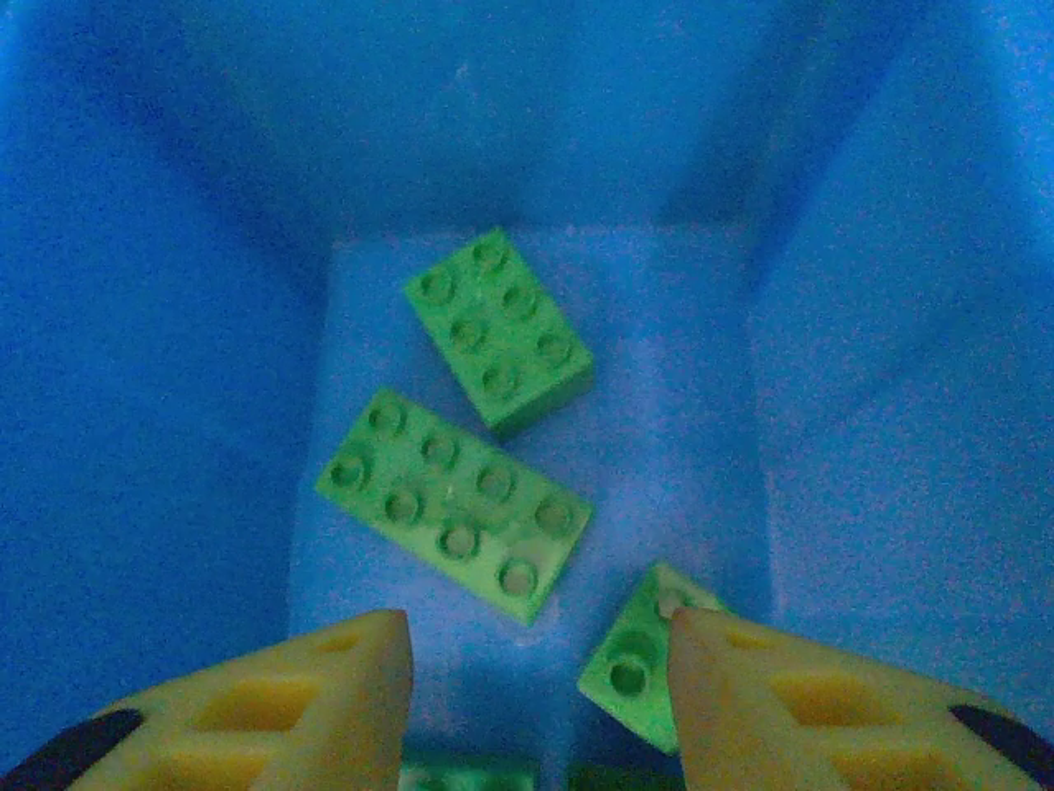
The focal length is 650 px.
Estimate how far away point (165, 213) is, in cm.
12.7
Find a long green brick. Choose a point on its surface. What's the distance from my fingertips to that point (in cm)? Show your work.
Where the fingertips would meet: pixel (539, 641), depth ≈ 9.3 cm
Long green brick: pixel (453, 501), depth ≈ 15.5 cm
Forward = object depth - fingertip depth = 15.5 - 9.3 = 6.2 cm
Right of the fingertips ≈ -2.0 cm
Down from the fingertips ≈ -1.1 cm
Total distance = √(forward² + right² + down²) = √(6.2² + (-2.0)² + (-1.1)²) = 6.6 cm
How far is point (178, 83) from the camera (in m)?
0.131
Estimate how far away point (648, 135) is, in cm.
16.0
